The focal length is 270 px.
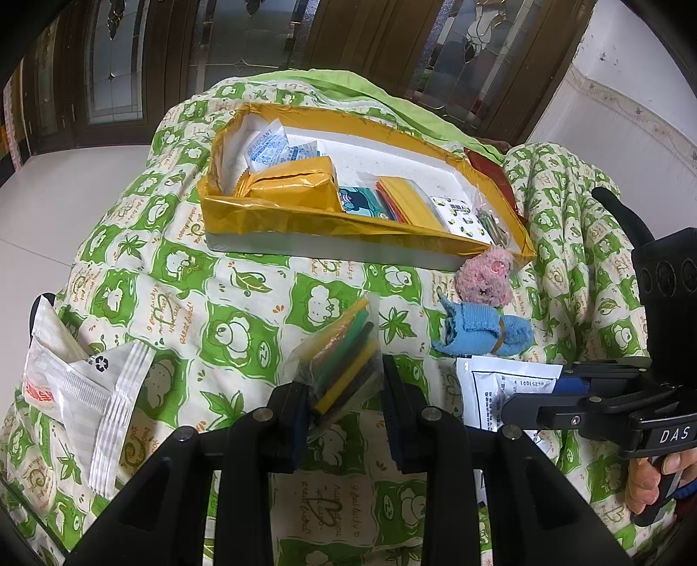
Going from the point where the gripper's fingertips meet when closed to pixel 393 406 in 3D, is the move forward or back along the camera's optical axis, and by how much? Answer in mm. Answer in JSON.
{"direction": "back", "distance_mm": 44}

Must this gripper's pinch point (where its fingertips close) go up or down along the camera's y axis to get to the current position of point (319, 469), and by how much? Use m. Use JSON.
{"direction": "down", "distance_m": 0.052}

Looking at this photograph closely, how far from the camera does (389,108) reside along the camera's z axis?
340 mm

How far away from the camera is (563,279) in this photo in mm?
222

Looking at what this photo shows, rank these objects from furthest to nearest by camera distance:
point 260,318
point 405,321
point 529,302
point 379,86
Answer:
point 379,86 > point 529,302 > point 405,321 > point 260,318

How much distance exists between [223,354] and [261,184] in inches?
4.02

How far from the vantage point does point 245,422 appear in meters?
0.073

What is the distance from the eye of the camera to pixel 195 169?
7.39 inches

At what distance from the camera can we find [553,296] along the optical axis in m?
0.214

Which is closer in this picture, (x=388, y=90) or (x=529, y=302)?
(x=529, y=302)

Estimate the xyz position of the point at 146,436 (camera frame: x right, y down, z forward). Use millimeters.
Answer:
(-94, 67, 85)

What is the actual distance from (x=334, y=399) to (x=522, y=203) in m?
0.411

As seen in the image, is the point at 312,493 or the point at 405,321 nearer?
the point at 312,493

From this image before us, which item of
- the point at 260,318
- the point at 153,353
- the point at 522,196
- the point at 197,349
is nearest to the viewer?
the point at 153,353

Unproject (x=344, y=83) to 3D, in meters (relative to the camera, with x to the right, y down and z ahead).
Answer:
(-0.005, -0.368, 0.365)

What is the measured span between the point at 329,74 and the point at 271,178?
1.255ft

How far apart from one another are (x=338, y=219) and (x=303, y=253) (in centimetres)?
4.0

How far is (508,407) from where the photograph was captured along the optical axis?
0.104 metres

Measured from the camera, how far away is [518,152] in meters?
0.384

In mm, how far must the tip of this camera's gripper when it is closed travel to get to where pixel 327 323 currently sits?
34

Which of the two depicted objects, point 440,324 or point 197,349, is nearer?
point 197,349

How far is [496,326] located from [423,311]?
5.5 centimetres

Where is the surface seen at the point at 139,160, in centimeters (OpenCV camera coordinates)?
(-98.2, -62.8, 86.0)

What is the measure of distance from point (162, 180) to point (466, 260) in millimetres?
269

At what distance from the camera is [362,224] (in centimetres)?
15.2

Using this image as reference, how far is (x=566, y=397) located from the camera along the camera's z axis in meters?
0.089

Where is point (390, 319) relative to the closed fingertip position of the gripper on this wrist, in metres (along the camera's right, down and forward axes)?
(0.029, -0.018, 0.042)
